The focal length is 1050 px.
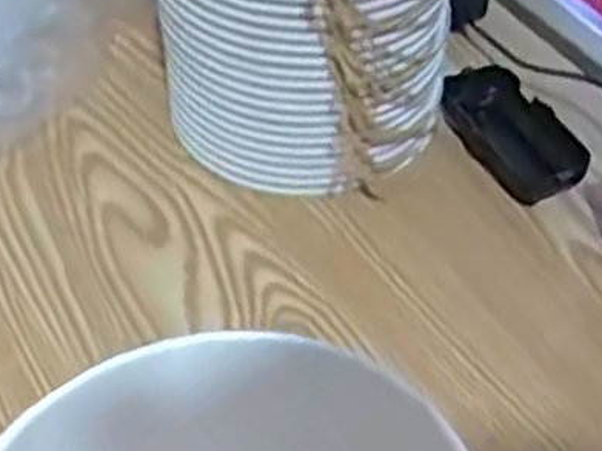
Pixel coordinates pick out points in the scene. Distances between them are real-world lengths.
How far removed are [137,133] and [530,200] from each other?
245mm

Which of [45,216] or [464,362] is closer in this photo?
[464,362]

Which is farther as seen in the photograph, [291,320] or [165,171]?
[165,171]

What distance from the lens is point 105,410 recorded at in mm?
369

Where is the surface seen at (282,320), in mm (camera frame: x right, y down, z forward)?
(-9, 51, 563)

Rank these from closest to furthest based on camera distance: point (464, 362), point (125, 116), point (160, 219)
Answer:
1. point (464, 362)
2. point (160, 219)
3. point (125, 116)

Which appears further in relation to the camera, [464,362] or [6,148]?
[6,148]

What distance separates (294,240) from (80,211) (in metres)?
0.122

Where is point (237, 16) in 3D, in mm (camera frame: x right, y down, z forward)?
(-32, -109, 559)

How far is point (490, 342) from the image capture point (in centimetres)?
54.6

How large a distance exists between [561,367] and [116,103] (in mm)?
332

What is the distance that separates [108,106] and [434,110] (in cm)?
20.7

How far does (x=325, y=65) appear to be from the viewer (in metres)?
0.562

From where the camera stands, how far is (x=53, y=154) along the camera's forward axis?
65.0 centimetres

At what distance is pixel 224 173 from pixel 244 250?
6.0 centimetres

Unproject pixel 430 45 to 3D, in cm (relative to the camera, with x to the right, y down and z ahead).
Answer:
(7.5, -10.4, 60.4)

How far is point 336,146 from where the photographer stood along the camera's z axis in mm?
593

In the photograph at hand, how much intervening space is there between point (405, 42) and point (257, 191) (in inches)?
5.01

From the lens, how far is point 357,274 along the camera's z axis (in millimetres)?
583

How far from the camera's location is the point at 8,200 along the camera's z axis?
2.036ft

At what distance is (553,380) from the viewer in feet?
1.733

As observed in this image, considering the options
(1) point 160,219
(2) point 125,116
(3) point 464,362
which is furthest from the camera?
(2) point 125,116

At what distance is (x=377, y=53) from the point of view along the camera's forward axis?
1.846 ft
